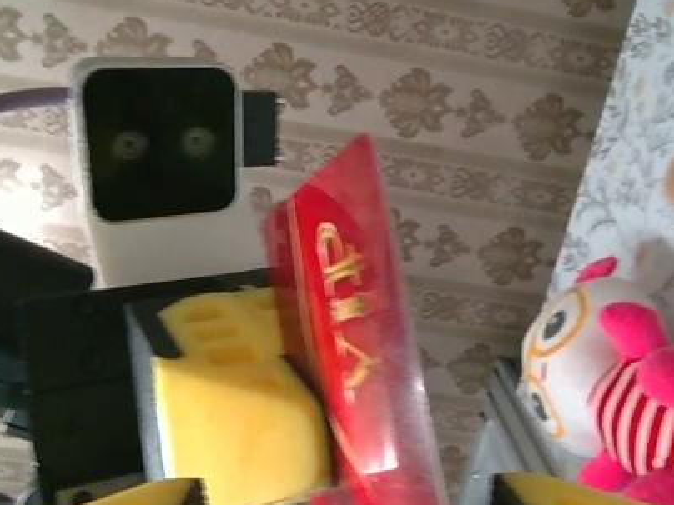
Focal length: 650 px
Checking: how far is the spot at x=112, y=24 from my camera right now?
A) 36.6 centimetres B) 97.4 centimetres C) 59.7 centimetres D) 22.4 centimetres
C
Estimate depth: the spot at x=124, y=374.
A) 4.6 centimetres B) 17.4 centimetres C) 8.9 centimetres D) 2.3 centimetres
B
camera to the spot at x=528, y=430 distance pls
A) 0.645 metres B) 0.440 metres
A
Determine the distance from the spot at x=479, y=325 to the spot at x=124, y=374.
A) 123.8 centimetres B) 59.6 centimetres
B
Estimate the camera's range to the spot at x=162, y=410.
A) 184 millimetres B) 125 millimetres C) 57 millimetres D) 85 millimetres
B
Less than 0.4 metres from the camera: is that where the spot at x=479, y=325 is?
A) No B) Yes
A
